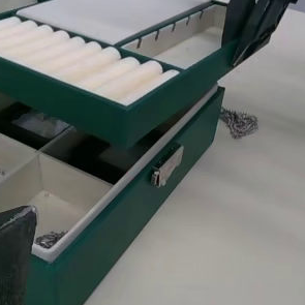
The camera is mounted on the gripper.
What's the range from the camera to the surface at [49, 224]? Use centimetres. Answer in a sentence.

The depth of the surface at [49, 224] is 27.2cm.

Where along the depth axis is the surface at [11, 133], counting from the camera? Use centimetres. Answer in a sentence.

The camera sees the surface at [11, 133] at a depth of 32.0cm.

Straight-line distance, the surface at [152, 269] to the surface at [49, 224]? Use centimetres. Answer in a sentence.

In the real scene, the surface at [152, 269] and the surface at [49, 224] are separated by 7.6cm, point to point.

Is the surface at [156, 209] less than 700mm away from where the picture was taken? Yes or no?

Yes

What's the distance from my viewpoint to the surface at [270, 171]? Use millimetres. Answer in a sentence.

Seen from the camera, the surface at [270, 171] lies at a depth of 349mm.

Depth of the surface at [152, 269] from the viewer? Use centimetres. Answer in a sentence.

The camera sees the surface at [152, 269] at a depth of 25.8cm.

